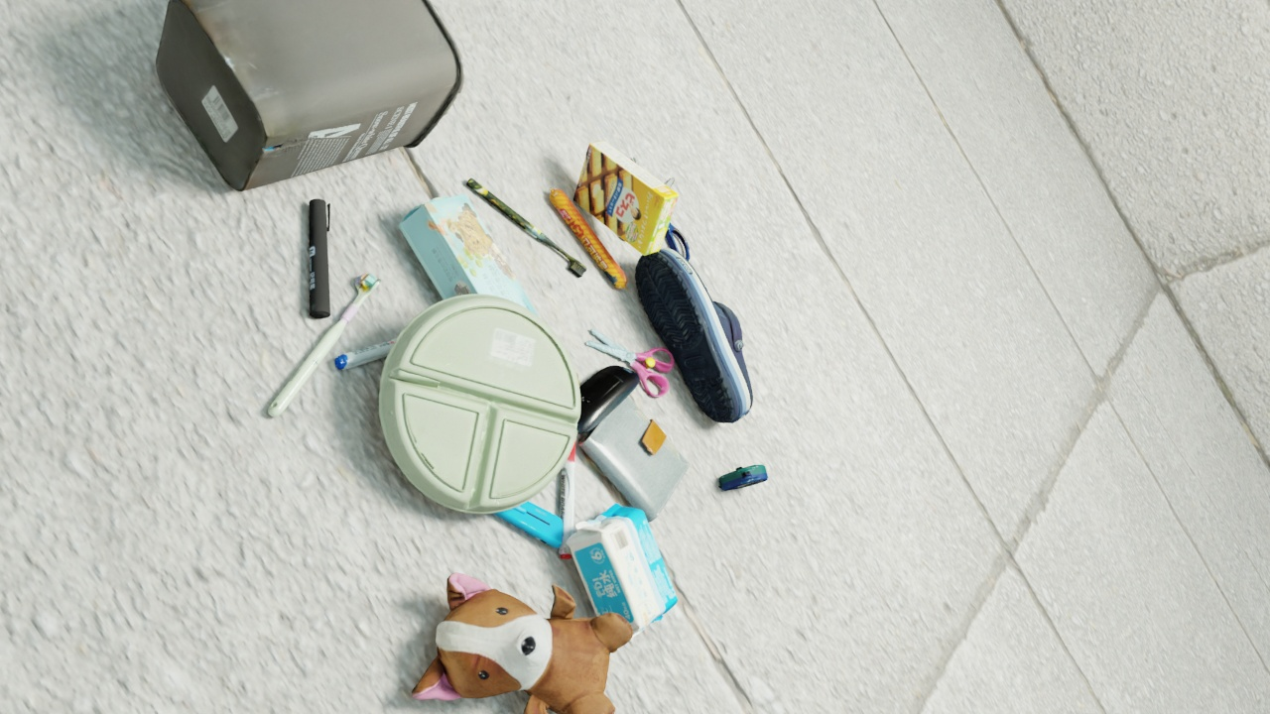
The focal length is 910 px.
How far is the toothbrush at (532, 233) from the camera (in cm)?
113.1
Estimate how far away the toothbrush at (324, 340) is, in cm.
91.0
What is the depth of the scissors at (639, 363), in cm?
115.9
